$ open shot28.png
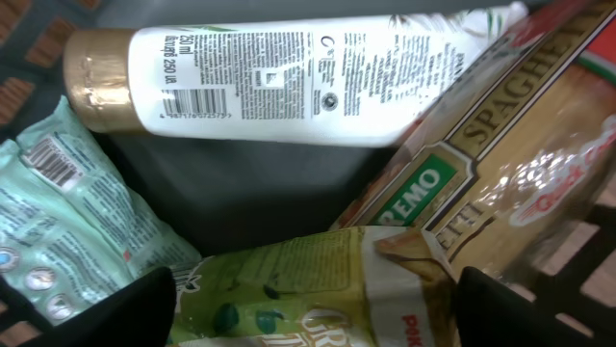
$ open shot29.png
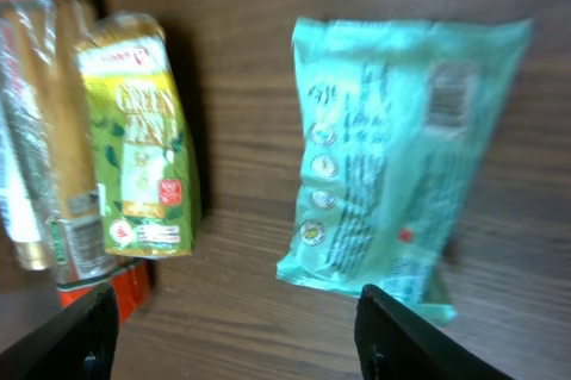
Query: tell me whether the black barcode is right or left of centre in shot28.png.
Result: left
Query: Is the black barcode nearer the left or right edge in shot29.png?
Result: right
